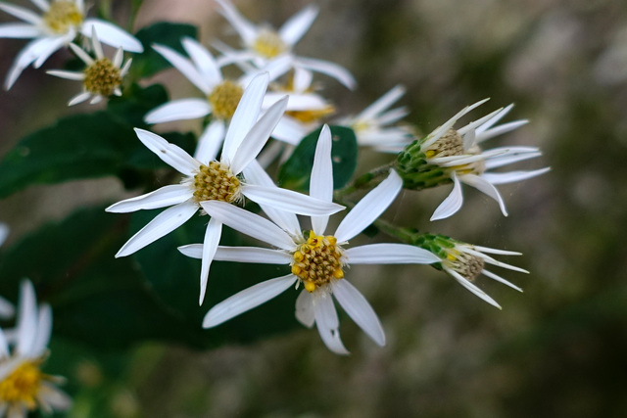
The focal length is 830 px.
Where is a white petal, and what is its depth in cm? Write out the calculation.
Pixel: (322, 176)
Edge pixels: (318, 233), (325, 124)
Apparent size = √((325 − 318)² + (233 − 124)²) = 109 px
Physical size ≈ 1.2 cm
Depth = focal length × physical size / apparent size = 830 × 1.2 / 109 = 9.1 cm
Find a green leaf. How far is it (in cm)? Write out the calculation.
Pixel: (306, 160)
Edge pixels: (278, 178), (356, 144)
Apparent size = √((356 − 278)² + (178 − 144)²) = 85 px
Physical size ≈ 1.0 cm
Depth = focal length × physical size / apparent size = 830 × 1.0 / 85 = 9.8 cm
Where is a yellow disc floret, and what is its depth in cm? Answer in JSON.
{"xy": [317, 261], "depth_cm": 9.6}
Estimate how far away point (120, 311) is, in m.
0.14
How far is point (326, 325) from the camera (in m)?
0.10
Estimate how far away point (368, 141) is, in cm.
12.1
